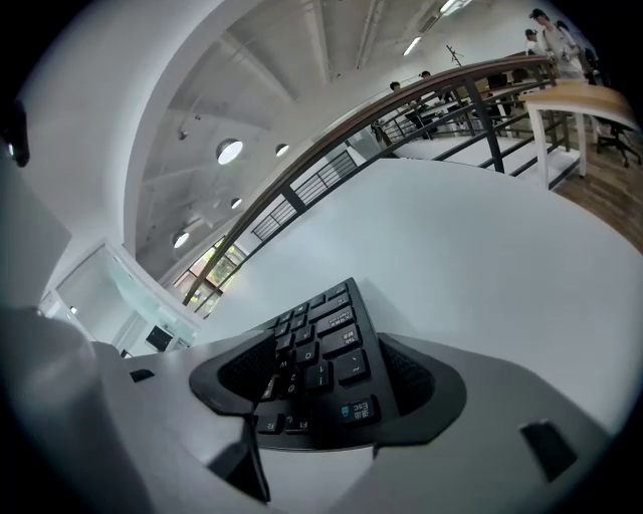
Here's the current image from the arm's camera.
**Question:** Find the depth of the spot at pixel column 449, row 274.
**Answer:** 9.8 cm

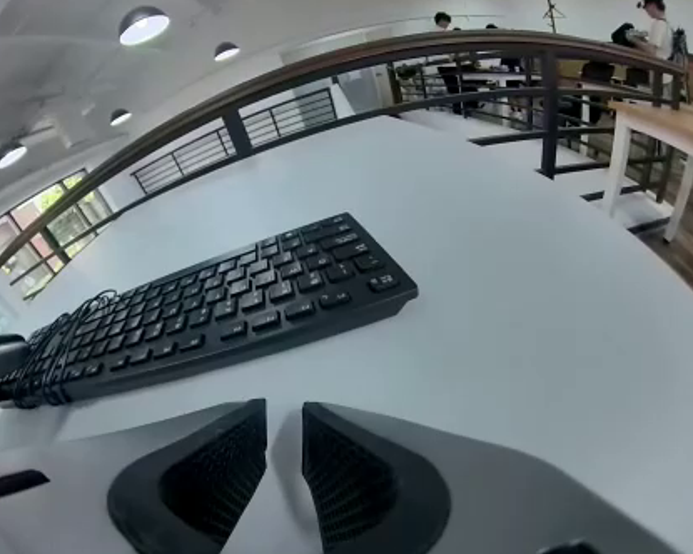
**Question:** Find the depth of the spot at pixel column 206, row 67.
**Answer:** 403.1 cm

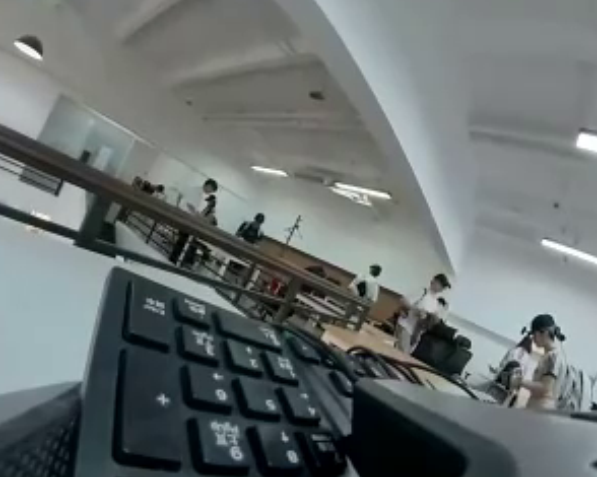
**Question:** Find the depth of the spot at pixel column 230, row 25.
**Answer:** 383.2 cm

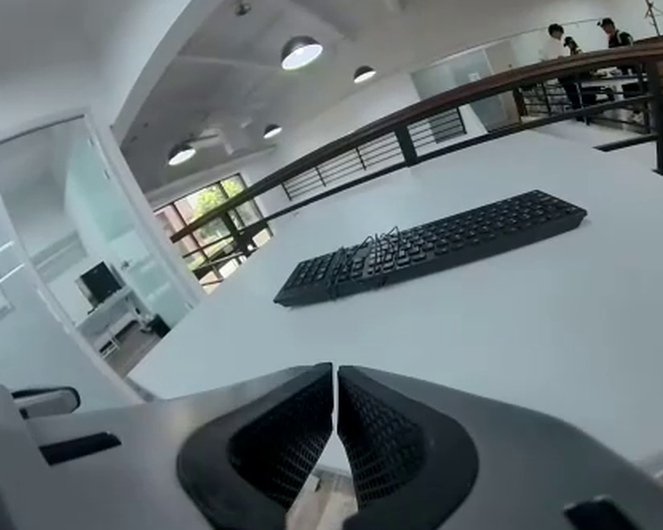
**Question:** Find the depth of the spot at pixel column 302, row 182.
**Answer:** 703.0 cm

